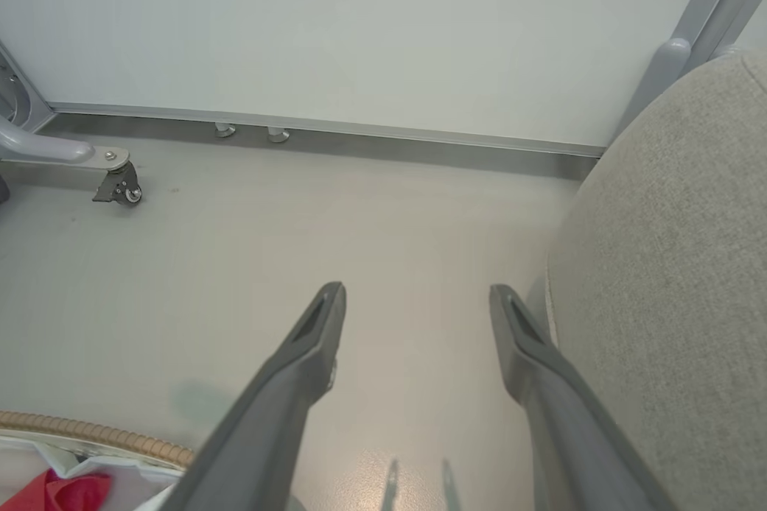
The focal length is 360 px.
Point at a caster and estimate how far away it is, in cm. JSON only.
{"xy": [120, 188], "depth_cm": 52.3}
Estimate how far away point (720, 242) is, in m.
0.16
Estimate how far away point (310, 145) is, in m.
0.66
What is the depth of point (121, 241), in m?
0.52
